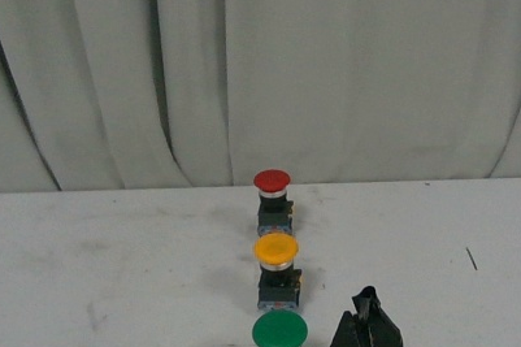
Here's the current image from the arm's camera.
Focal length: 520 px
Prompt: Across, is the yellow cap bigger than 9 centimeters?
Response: no

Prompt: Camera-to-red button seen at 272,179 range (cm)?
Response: about 53.1 centimeters

